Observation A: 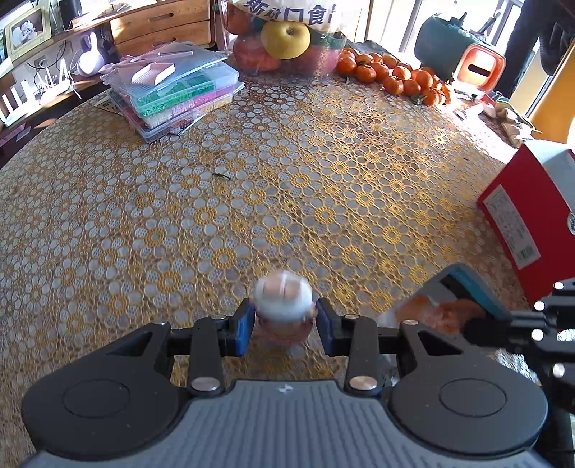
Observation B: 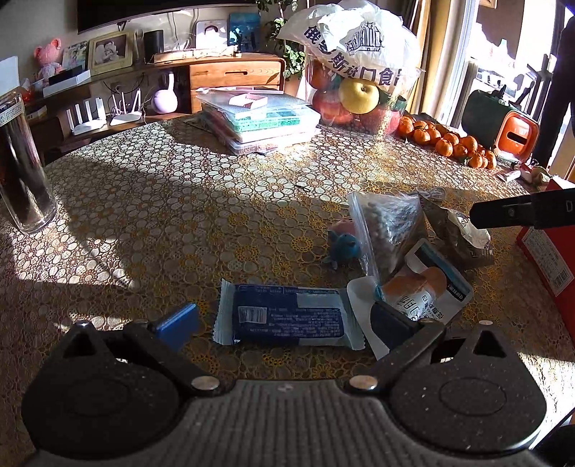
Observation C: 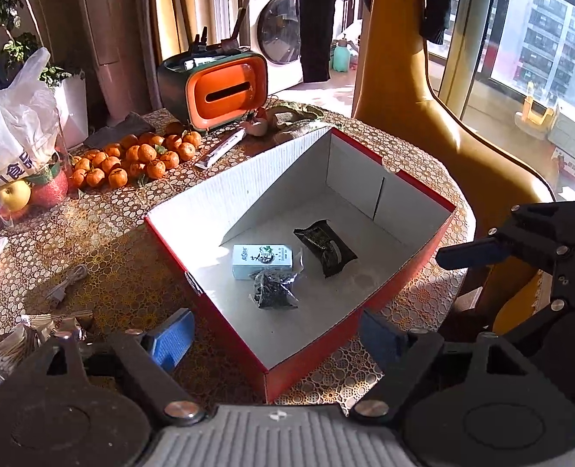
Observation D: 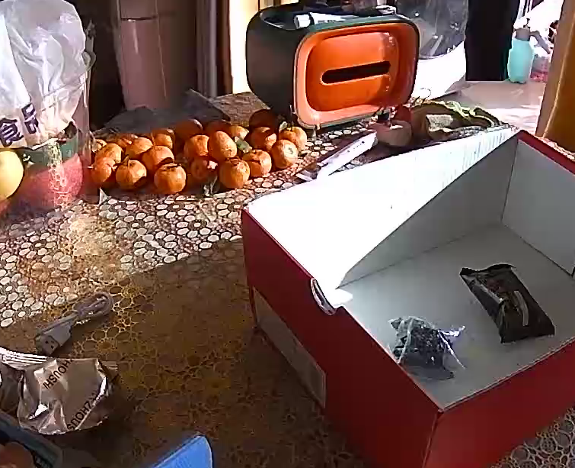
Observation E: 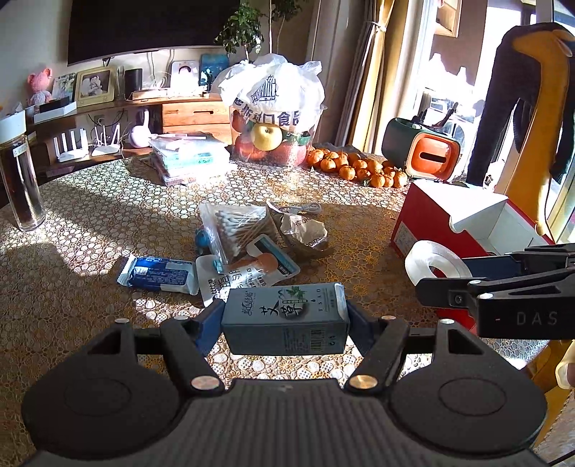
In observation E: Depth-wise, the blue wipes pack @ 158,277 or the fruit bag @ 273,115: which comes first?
blue wipes pack

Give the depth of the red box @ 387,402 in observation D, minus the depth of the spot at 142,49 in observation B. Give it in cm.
-88.8

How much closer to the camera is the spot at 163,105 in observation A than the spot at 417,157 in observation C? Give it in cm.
33.2

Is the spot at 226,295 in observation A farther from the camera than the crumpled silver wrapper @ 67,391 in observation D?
No.

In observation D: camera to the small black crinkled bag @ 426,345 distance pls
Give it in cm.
38.8

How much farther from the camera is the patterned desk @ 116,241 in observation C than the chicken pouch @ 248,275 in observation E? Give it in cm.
13.3

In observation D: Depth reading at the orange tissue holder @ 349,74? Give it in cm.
69.0

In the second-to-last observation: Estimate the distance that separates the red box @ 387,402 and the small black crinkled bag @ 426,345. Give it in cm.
11.1

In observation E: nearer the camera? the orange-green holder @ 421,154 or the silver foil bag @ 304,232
silver foil bag

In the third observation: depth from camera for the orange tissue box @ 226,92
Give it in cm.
57.7

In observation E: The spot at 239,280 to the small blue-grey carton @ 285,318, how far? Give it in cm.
16.7

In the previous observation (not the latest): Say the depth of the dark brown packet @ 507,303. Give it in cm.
41.8

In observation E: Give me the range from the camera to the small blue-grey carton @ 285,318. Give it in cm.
13.1

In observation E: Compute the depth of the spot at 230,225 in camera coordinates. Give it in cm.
32.6

